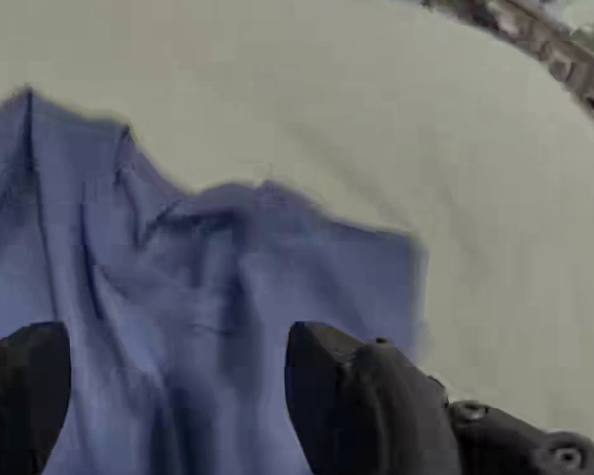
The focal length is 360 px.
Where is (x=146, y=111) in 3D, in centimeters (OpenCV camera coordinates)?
(-11.7, -9.9, 25.7)

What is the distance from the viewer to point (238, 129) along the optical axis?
28.5cm

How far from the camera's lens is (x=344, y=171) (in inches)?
12.01

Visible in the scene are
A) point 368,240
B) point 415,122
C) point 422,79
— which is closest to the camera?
point 368,240

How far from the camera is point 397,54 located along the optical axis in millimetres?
548

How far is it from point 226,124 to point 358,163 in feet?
0.393

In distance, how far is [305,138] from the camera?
0.311 meters

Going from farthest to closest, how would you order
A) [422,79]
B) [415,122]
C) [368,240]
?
[422,79]
[415,122]
[368,240]

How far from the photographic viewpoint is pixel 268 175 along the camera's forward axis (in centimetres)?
26.7

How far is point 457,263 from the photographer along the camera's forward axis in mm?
295

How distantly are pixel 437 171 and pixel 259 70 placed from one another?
214mm

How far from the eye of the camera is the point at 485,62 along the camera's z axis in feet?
2.526

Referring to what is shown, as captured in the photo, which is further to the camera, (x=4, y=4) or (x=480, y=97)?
(x=480, y=97)

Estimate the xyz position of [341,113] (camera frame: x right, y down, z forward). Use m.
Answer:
(0.049, -0.122, 0.360)

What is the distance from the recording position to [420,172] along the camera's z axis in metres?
0.350

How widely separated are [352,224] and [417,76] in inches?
14.28

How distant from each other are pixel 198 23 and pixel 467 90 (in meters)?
0.464

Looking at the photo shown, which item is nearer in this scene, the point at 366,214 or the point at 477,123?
the point at 366,214

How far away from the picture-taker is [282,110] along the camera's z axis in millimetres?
326

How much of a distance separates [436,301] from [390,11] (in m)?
0.762

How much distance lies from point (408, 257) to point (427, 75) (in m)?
0.392

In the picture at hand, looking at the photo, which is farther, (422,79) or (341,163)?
(422,79)

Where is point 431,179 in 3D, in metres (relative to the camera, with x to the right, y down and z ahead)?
(0.135, -0.051, 0.351)
